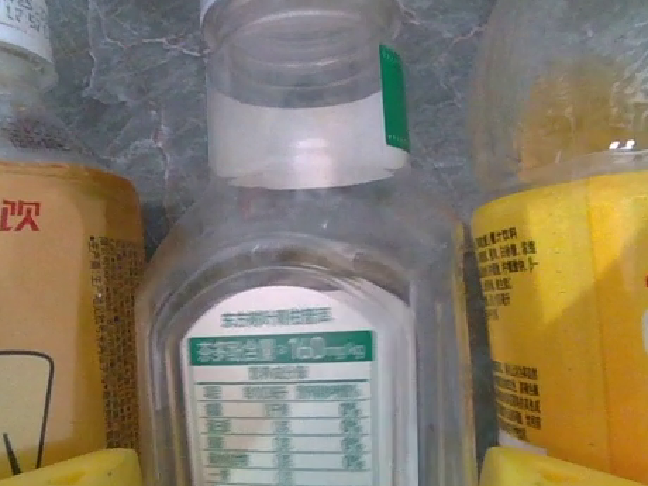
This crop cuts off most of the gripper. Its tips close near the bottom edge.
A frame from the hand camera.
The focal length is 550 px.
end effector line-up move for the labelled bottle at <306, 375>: Left: 0.1 centimeters and up: 1.8 centimeters.
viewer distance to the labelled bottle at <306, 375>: 8.8 centimeters.
